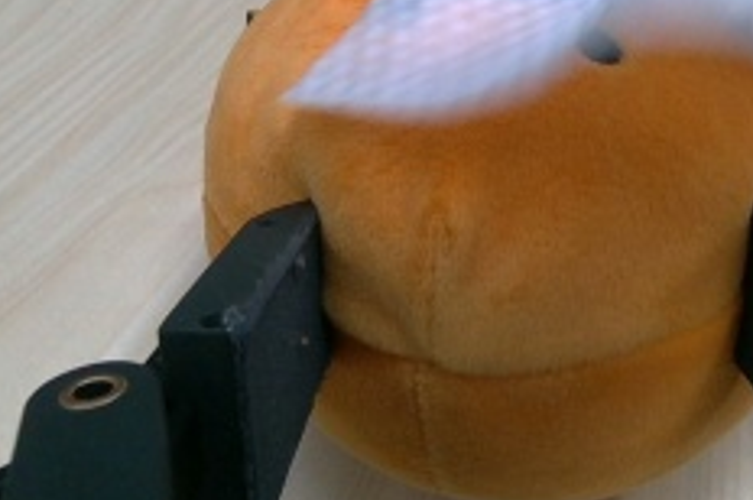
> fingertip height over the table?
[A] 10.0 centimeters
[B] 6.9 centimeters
B
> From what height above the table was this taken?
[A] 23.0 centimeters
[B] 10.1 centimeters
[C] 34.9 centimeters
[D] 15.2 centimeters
D
